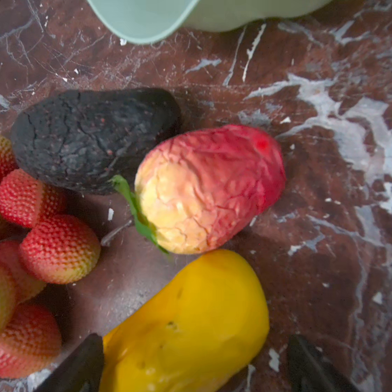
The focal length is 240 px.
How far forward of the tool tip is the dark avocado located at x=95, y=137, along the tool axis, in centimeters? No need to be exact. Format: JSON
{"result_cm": 5}
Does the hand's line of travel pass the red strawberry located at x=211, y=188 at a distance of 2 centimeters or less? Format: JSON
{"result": false}
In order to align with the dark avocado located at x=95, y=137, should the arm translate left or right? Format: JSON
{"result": "left"}
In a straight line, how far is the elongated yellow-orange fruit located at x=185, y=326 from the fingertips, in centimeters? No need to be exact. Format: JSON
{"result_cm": 1}
